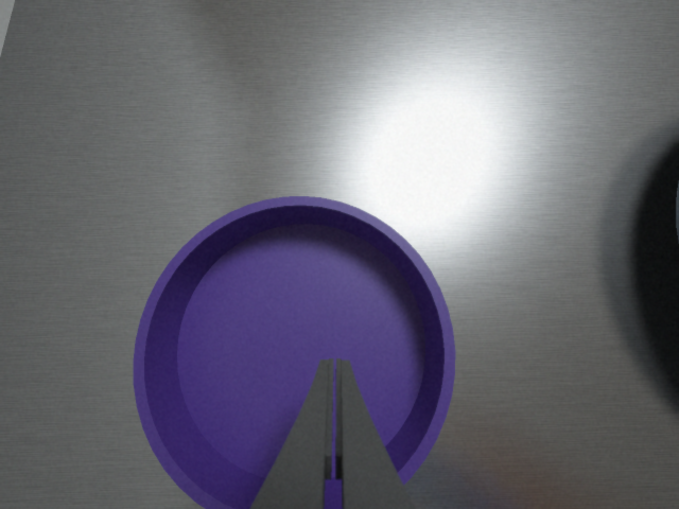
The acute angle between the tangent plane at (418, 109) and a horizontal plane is 0°.
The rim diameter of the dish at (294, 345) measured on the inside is 13 cm.
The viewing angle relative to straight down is 13°.
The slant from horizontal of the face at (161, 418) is 87°.
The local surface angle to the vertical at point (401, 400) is 90°.
